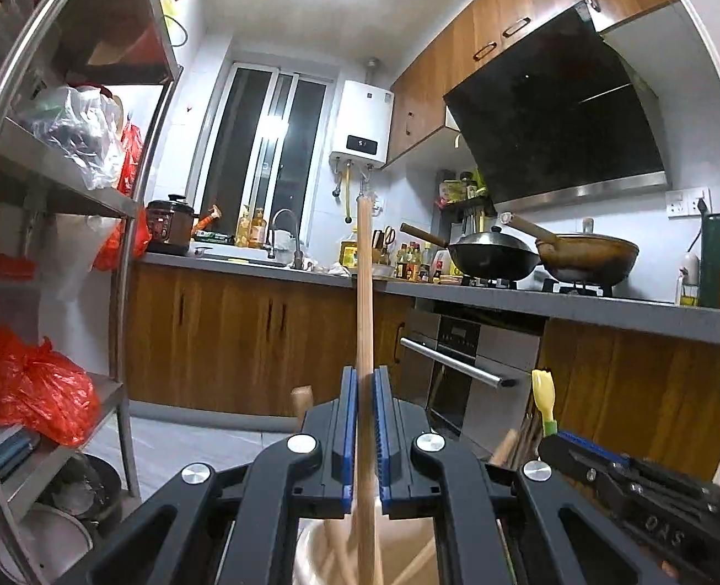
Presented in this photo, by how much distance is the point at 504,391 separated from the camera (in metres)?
0.674

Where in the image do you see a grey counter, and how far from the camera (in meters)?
(559,304), 0.534 meters

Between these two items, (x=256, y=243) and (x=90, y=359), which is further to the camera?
(x=256, y=243)

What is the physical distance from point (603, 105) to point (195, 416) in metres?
2.049

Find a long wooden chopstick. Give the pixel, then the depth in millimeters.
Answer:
(365,293), 155 millimeters

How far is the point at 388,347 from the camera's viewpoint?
1.288 metres

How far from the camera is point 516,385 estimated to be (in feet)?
2.105

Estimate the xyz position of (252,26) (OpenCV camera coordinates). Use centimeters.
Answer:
(-74.7, -184.2, 172.4)

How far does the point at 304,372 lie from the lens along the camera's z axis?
5.080 ft

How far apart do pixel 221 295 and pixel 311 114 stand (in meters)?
1.521

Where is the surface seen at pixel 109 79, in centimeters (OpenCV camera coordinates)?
(-70.3, -60.0, 61.0)

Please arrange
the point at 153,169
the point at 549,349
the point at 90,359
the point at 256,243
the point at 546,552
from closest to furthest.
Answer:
the point at 546,552 < the point at 549,349 < the point at 90,359 < the point at 153,169 < the point at 256,243

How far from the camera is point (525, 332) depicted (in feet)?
2.127

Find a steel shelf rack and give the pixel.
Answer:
[36, 199]

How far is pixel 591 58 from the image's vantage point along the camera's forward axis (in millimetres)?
677

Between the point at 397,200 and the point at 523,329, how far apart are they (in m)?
1.527

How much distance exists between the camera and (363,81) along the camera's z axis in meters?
2.099

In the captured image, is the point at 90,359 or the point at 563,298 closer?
the point at 563,298

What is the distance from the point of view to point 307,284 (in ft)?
5.026

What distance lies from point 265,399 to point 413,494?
1.566m
